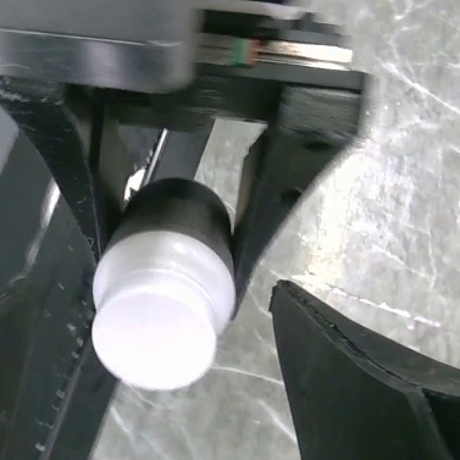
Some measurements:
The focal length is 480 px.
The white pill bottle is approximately 4.8 cm in width.
